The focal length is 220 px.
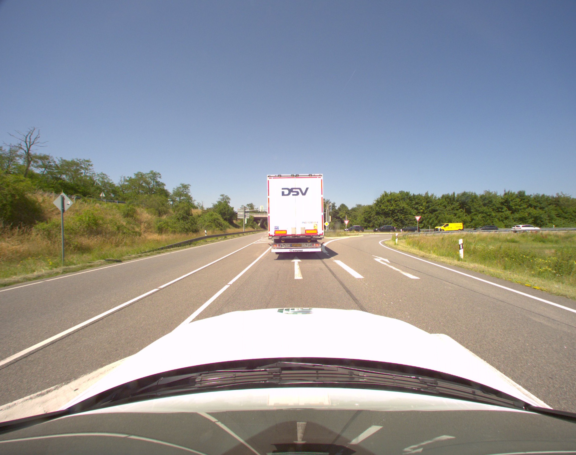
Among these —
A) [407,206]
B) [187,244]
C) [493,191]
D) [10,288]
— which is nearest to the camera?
[10,288]

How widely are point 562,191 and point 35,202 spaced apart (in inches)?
4029

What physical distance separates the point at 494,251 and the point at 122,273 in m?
17.8

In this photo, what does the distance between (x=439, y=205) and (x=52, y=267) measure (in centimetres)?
6826

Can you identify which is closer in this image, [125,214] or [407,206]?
[125,214]

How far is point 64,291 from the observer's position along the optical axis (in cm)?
533

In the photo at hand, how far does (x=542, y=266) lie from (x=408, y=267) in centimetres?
474

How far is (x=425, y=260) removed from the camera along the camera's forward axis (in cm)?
987

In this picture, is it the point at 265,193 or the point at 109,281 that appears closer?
the point at 109,281

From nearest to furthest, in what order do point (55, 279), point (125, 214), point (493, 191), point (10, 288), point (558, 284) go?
point (558, 284), point (10, 288), point (55, 279), point (125, 214), point (493, 191)

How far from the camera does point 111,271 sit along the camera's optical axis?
8.13 m

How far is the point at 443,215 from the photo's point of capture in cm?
5199

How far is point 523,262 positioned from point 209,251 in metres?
16.6

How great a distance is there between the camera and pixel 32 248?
11.4 metres

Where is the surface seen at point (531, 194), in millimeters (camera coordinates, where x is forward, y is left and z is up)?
(57034, -63402, 8427)

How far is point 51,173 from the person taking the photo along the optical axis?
93.3 ft

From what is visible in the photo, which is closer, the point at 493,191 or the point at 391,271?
the point at 391,271

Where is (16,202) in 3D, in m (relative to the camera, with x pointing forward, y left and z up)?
(12.43, 15.90, 1.32)

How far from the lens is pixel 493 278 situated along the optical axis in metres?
6.36

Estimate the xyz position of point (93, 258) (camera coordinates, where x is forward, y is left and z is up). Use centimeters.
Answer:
(1164, 1075, -173)

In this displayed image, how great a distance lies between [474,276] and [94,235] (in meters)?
21.9

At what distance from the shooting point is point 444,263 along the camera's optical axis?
8.92 metres

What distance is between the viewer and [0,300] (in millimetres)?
4766
